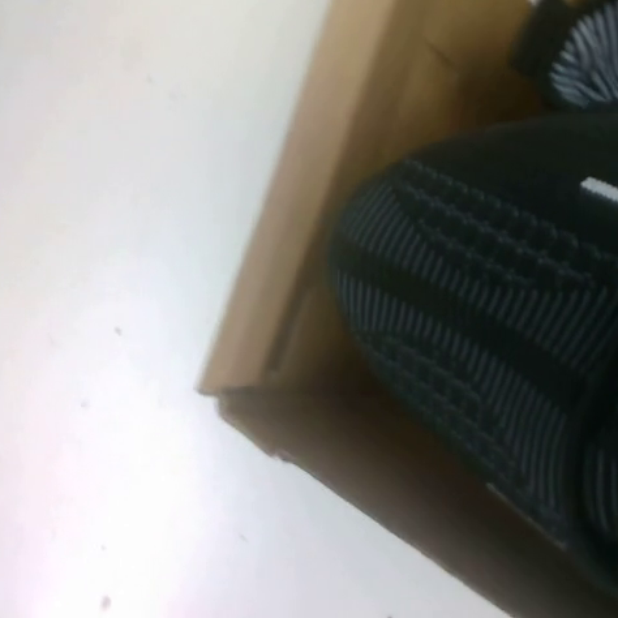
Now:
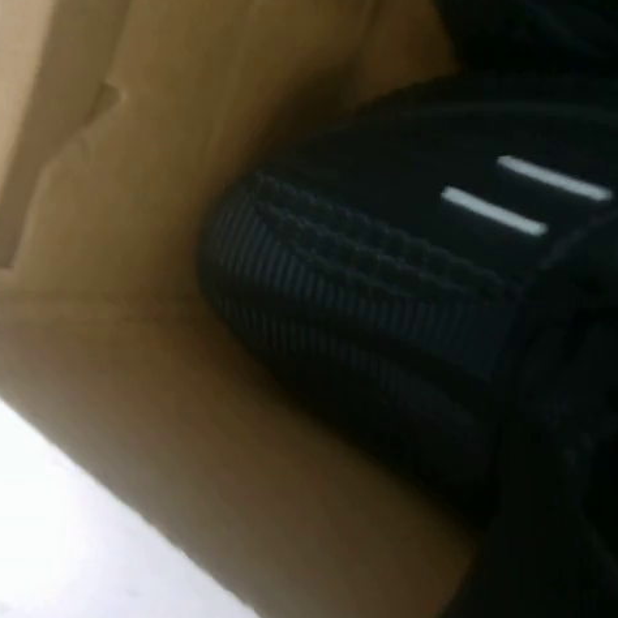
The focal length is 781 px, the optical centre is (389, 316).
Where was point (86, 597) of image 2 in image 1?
out of view
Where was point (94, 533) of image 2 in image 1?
[273, 600]
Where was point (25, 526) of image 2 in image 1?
[207, 593]
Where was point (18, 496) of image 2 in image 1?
[201, 566]
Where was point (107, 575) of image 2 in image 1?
out of view
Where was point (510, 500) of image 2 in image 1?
on the gripper
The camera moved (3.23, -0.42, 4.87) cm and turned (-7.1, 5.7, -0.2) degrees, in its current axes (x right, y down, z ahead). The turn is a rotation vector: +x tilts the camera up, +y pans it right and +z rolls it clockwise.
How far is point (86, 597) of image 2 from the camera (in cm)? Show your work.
Same point in image 1: out of view, so can't triangulate
Estimated depth: about 34.3 cm
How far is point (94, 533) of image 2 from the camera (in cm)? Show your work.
Same point in image 1: (273, 600)
Lens distortion: small
Without the rotation = (273, 600) rotated by (7.1, -5.7, 0.2) degrees = (197, 498)
Disparity in x = 197 - 94 = 103 px
Pixels from centre = 197 - 389 = -192 px
Depth = (focal length * move right - pixels from centre * move ahead) / disparity = (781 * 3.23 - (-192) * 4.87) / 103 = (2522.63 - (-935.04)) / 103 = 3457.67 / 103 = 33.6 cm
